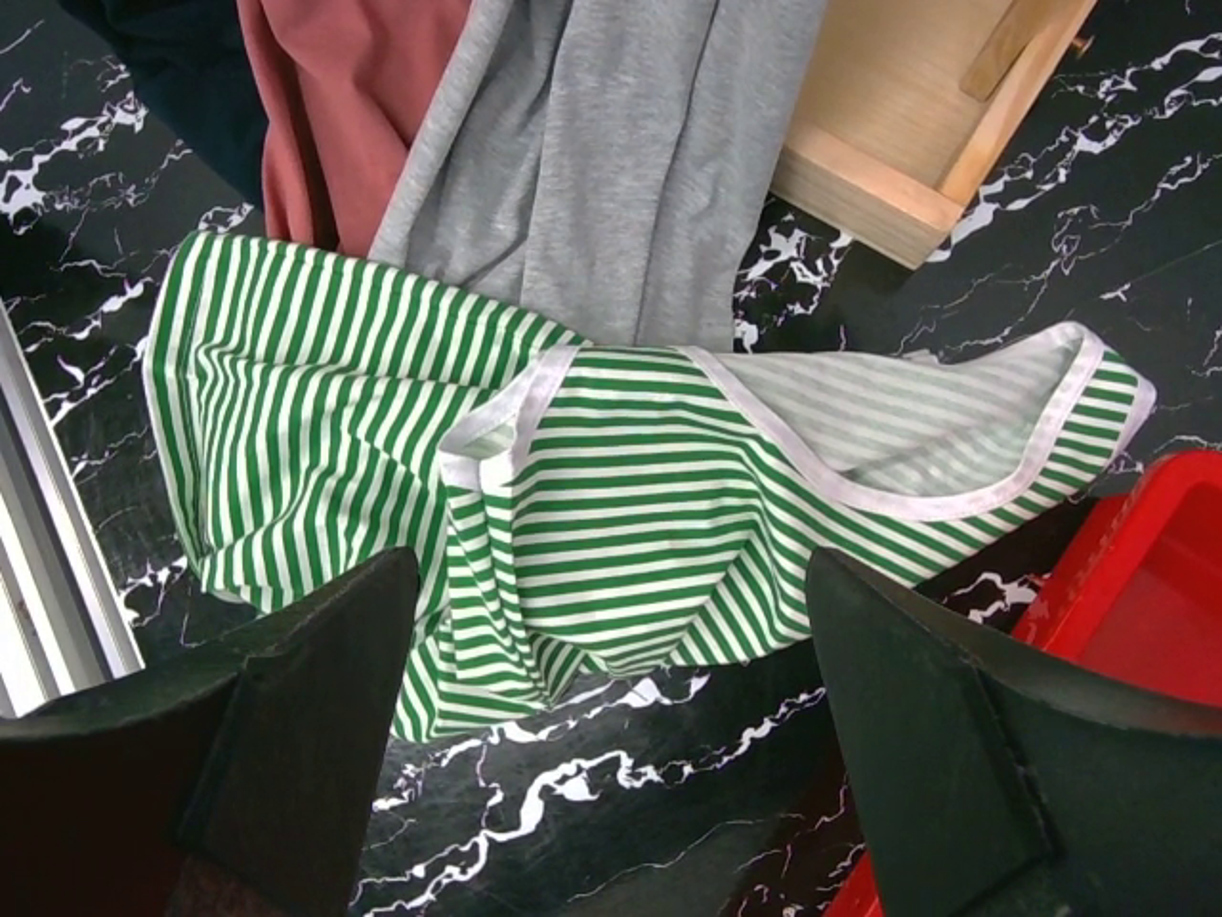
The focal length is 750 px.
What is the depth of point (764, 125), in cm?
31.5
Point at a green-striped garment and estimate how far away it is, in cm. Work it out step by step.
Pixel: (613, 511)
Opposite edges: (164, 471), (965, 556)
Apparent size = √((965 − 164)² + (556 − 471)²) = 805 px
Actual size ≈ 39.4 cm
Depth = focal length × actual size ÷ apparent size = 750 × 39.4 ÷ 805 = 36.7 cm
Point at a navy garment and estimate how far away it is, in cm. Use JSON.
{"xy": [180, 48], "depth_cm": 36.5}
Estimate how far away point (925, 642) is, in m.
0.094
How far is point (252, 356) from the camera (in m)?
0.357
